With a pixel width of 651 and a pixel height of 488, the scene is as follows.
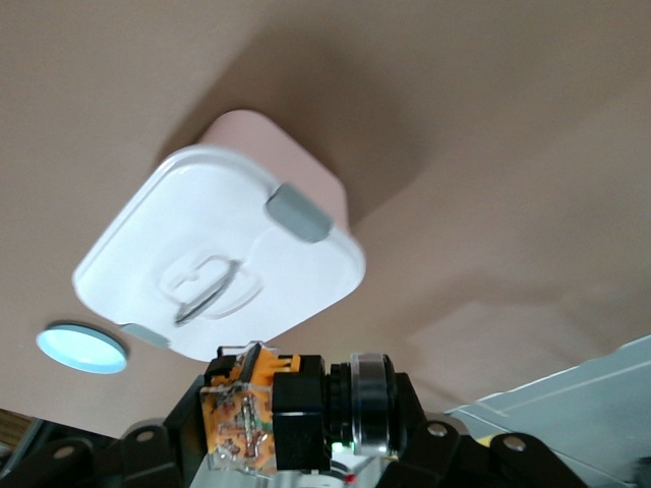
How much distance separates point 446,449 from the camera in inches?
4.00

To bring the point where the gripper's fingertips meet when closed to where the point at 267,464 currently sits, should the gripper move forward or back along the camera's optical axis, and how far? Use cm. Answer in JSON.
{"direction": "back", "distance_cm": 3.4}

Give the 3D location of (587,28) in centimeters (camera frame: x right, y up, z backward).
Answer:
(25.1, 20.9, -37.7)

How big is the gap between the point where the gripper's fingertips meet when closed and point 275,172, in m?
0.24

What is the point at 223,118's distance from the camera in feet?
1.39

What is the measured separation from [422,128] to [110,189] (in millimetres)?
434

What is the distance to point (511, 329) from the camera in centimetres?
72.8

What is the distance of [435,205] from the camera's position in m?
0.54

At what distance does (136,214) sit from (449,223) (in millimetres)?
400

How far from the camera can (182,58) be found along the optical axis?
0.42m

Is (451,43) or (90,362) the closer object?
(451,43)

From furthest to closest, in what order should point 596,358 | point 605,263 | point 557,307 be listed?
point 596,358
point 557,307
point 605,263

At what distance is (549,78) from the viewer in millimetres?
411

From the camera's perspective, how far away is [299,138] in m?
0.48

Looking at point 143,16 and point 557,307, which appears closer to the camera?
point 143,16

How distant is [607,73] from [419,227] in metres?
0.27

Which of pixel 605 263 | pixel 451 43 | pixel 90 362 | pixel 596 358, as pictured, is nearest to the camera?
pixel 451 43

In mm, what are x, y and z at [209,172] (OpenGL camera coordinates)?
(-101, 62, -335)

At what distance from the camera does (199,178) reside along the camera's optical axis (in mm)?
341

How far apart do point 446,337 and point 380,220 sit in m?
0.33

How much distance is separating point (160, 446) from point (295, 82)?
0.40 meters

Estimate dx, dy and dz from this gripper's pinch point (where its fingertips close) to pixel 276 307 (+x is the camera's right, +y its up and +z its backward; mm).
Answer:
(-51, -14, -305)

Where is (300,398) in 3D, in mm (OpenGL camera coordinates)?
(-9, -49, -125)

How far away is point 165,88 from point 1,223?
0.40 meters

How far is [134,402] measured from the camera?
1.07m

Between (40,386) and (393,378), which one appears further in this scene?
(40,386)

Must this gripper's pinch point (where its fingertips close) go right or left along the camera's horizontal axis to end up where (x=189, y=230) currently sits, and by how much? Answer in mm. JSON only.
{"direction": "left", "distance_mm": 126}
